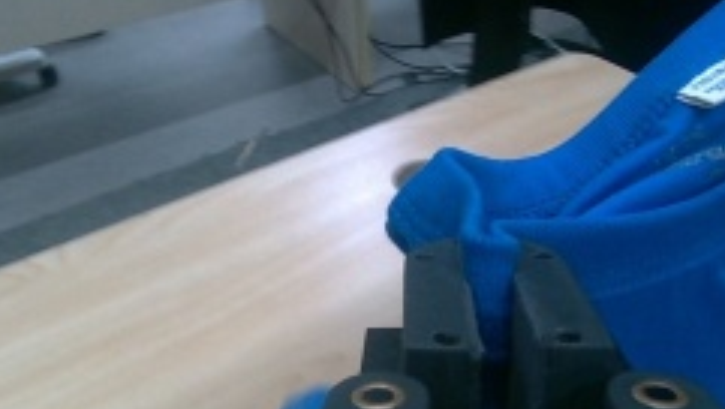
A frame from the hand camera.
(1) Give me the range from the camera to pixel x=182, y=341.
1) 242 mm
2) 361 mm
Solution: 2)
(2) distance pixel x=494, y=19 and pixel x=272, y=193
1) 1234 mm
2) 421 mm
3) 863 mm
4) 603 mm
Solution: 1)
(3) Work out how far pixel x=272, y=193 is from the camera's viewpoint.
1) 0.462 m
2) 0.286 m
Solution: 1)
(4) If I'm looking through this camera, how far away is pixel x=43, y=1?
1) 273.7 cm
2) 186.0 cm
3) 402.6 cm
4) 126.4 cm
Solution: 4)
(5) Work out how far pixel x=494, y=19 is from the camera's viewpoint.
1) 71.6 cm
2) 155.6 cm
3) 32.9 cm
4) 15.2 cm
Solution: 2)
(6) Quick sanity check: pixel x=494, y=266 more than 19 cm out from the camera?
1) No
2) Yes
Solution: 1)
